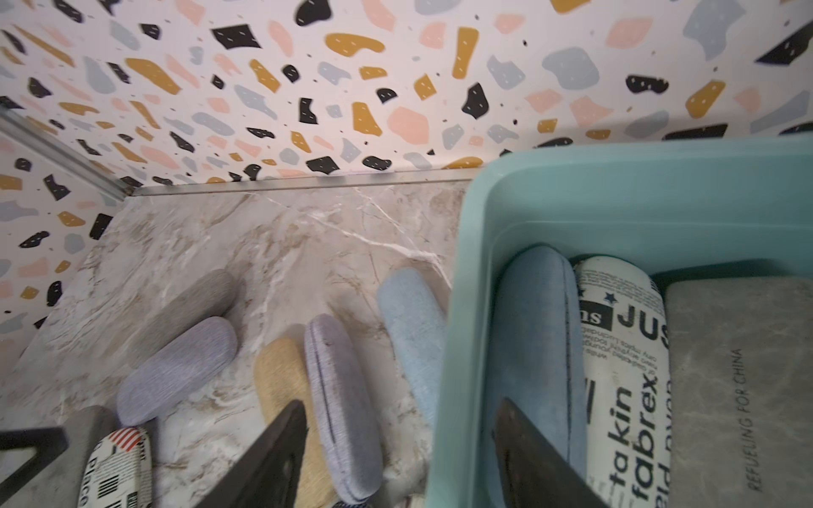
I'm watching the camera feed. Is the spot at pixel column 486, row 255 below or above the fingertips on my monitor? Above
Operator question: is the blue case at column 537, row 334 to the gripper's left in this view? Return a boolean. False
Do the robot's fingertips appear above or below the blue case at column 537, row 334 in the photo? Below
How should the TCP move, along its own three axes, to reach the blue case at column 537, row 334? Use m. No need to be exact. 0.08 to the right, then 0.03 down, then 0.07 forward
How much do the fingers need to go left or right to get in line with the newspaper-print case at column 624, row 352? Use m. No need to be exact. 0.14 to the right
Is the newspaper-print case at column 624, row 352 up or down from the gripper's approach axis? down
